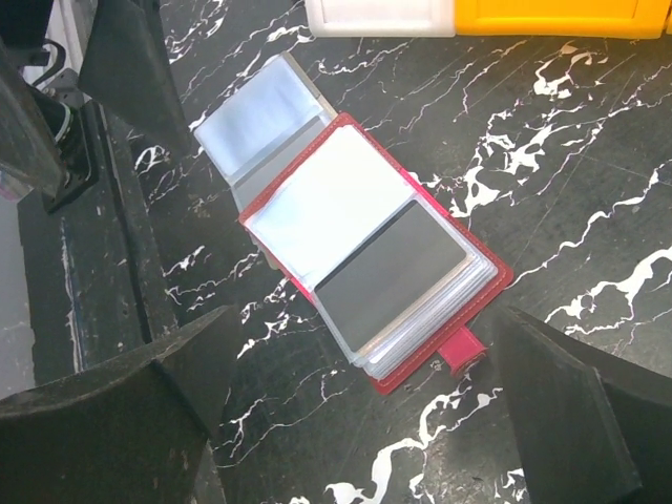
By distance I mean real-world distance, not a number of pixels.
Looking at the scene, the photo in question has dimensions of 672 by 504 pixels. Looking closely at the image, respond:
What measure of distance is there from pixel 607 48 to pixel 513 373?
0.821 ft

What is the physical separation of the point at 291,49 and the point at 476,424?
0.341 meters

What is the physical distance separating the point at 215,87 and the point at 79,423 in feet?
1.373

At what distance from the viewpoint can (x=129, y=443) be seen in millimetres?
83

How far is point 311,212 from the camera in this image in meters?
0.296

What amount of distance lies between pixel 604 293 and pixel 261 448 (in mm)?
224

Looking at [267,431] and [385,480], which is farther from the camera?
[267,431]

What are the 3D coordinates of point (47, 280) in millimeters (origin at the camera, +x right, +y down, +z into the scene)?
(-276, 28, 457)

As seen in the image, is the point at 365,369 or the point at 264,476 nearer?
the point at 365,369

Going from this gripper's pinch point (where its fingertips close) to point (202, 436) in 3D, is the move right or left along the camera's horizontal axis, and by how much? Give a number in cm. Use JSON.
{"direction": "left", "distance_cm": 4.4}

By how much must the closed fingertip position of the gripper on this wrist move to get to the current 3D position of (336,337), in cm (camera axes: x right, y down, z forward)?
(-0.9, 3.0, 12.0)

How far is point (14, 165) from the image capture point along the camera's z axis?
0.188 metres

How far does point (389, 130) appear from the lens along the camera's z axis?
1.080 ft

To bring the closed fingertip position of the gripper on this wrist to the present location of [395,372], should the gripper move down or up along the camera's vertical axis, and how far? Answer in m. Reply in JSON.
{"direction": "down", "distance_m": 0.049}

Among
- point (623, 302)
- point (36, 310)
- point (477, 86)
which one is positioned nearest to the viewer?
point (623, 302)

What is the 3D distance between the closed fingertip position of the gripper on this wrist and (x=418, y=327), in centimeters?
11.0

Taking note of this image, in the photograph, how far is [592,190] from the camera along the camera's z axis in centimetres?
24.8

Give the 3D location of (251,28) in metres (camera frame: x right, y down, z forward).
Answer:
(-0.080, -0.214, 0.445)

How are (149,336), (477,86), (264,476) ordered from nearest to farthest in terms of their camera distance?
(264,476), (477,86), (149,336)

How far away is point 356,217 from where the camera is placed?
0.951ft

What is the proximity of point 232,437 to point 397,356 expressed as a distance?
13.1cm

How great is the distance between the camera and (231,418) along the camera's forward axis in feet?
1.020

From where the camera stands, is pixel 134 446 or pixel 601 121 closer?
pixel 134 446

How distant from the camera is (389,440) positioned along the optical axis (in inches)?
10.11

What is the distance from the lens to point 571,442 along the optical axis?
0.087m

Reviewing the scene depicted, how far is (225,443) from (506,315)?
0.242 m

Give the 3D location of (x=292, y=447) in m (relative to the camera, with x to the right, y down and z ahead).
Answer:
(-0.026, 0.121, 0.283)
